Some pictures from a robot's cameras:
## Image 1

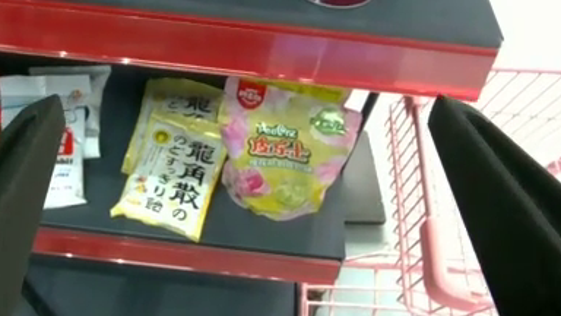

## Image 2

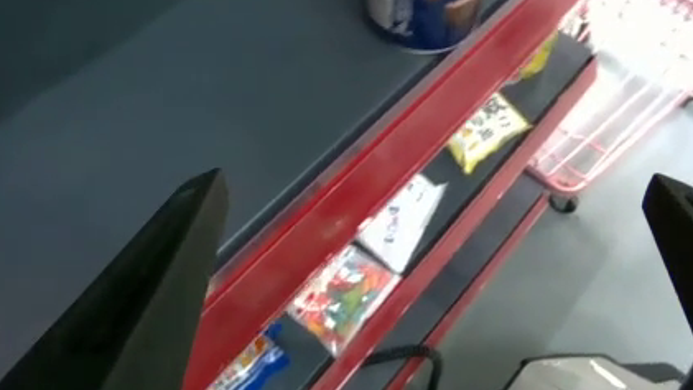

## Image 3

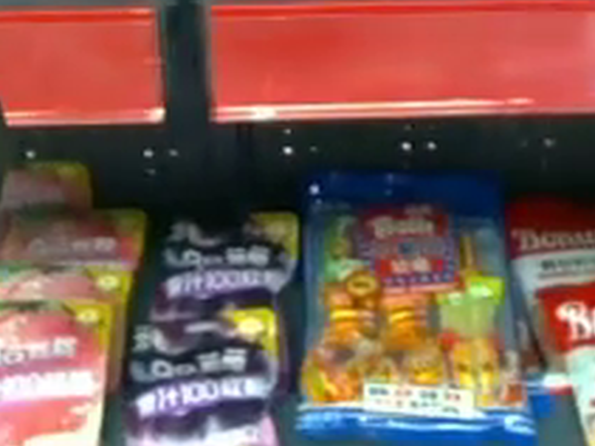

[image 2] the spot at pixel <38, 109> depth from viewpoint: 299 mm
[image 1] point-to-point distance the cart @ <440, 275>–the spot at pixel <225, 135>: 299 mm
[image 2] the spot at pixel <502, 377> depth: 1116 mm
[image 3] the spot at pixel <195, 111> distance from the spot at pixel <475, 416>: 380 mm
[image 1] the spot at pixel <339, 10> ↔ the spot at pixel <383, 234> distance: 976 mm
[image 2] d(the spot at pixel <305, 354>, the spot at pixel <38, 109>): 416 mm
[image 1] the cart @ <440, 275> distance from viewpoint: 461 mm
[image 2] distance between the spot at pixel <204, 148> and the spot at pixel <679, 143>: 1467 mm
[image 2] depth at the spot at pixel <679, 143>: 1379 mm
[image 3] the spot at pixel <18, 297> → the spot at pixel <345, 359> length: 242 mm
